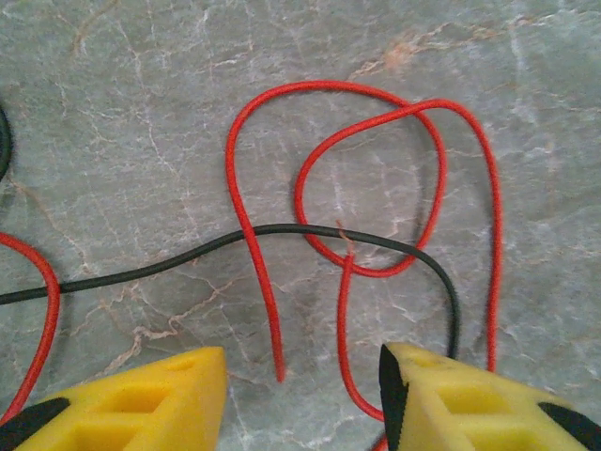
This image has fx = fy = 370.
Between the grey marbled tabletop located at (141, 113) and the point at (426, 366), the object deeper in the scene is the grey marbled tabletop located at (141, 113).
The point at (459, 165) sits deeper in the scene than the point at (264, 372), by 2.5 cm.
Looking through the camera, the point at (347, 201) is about 14.8 cm away.
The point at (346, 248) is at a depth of 14.7 cm.
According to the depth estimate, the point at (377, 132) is 15.3 cm from the camera.
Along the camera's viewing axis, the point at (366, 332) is 14.6 cm out.
